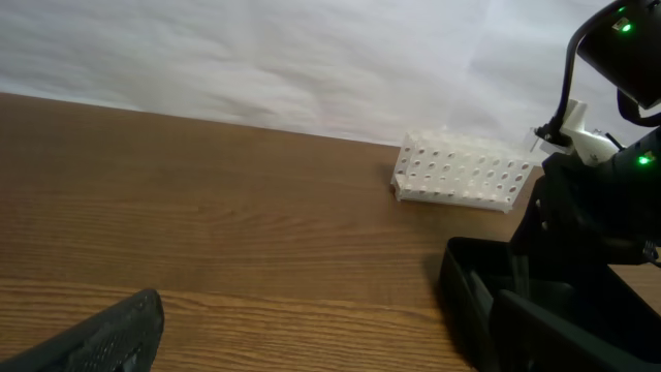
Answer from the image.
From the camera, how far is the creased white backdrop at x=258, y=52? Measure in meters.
0.551 m

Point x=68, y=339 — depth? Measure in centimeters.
6.7 cm

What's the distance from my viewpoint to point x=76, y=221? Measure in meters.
0.341 m

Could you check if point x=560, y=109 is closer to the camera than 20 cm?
No

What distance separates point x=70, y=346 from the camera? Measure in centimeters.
6.5 cm

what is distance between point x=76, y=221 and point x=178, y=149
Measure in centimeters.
18.7 cm

